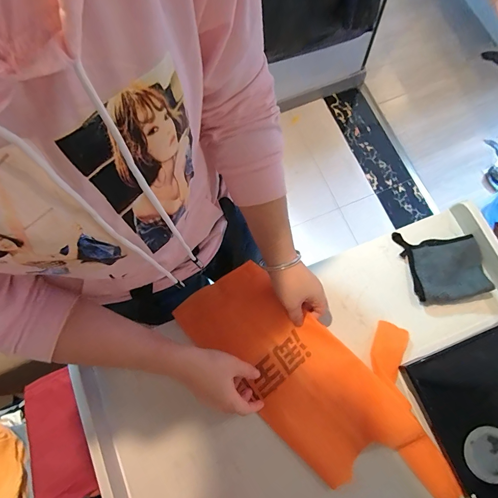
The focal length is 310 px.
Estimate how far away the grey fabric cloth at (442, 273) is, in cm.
55.7
